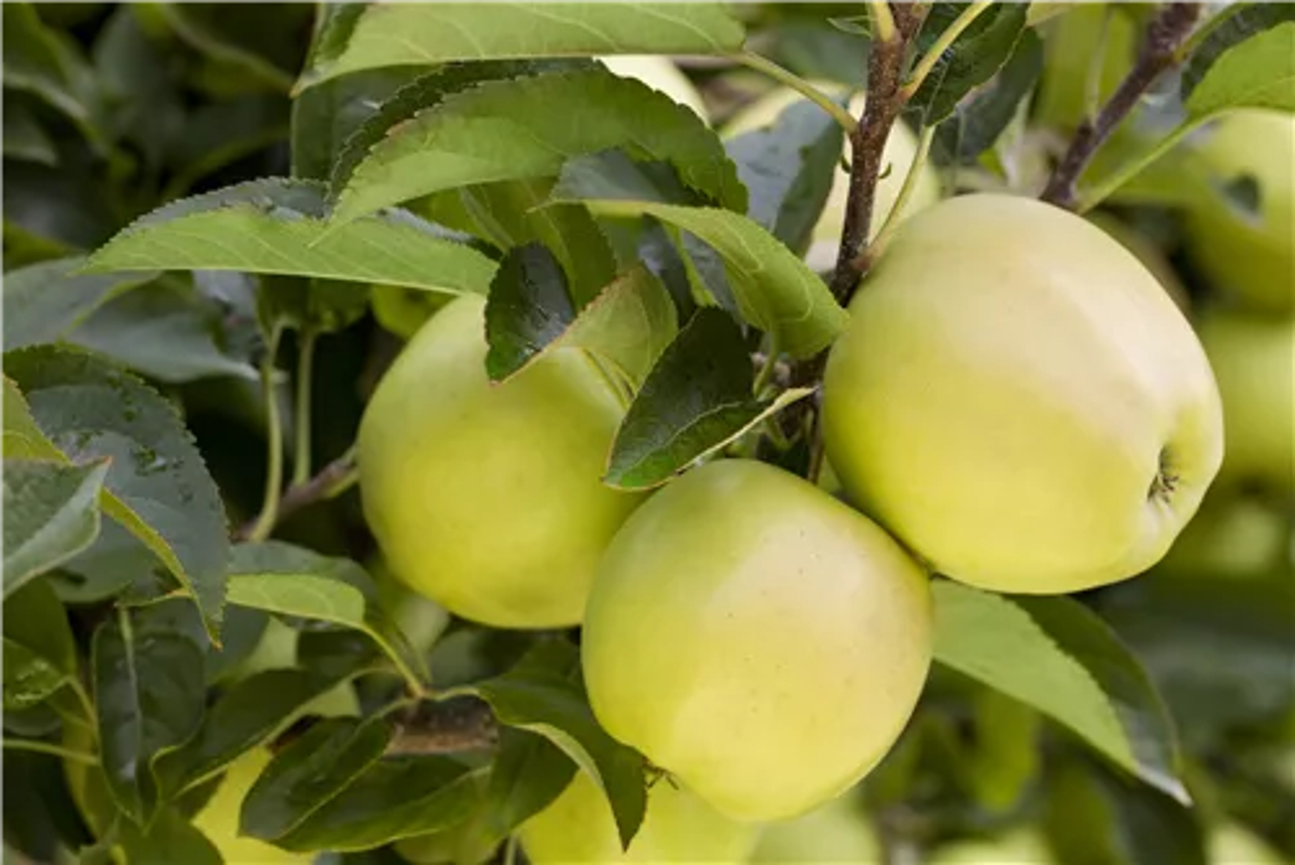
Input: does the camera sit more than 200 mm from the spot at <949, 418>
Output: Yes.
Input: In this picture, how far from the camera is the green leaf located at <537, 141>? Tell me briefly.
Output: Close to 447 mm.
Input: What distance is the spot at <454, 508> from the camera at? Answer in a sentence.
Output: The depth is 507 mm.
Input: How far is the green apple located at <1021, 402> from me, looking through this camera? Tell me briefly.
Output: Somewhere near 446 mm.
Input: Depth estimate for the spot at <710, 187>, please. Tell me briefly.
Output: Roughly 470 mm.
